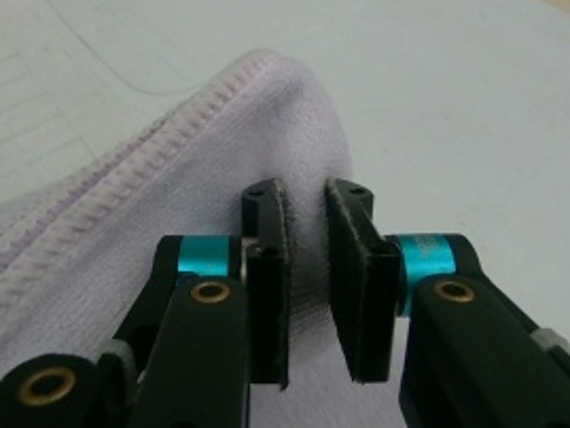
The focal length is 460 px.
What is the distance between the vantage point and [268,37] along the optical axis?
9.76 inches

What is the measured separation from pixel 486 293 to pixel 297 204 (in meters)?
0.045

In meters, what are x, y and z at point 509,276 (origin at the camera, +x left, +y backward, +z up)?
(-0.081, -0.173, -0.023)

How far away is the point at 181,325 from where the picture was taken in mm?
61

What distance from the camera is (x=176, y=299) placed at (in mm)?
65

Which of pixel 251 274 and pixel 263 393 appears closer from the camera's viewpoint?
pixel 251 274

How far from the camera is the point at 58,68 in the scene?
22.8 cm

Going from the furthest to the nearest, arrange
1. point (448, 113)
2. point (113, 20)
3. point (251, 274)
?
point (113, 20) > point (448, 113) > point (251, 274)

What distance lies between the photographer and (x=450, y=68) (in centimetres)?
23.9

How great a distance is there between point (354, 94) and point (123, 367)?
0.190 m

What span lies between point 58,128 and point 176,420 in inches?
7.60

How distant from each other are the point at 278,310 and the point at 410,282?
0.074 ft

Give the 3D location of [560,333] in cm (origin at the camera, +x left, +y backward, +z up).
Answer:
(-9.3, -16.2, -4.0)

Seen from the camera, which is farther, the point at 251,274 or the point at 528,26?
the point at 528,26

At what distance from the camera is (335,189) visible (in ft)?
0.326

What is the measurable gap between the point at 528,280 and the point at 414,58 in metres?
0.128

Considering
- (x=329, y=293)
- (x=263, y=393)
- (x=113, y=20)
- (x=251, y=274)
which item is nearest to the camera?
(x=251, y=274)

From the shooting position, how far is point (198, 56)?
0.238 m

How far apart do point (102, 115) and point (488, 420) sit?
0.670 ft

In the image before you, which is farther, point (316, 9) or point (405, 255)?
point (316, 9)

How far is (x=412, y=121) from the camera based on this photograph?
216 millimetres

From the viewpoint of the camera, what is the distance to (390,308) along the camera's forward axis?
79mm

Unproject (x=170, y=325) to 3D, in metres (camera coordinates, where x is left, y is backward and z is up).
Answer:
(0.015, -0.060, -0.015)
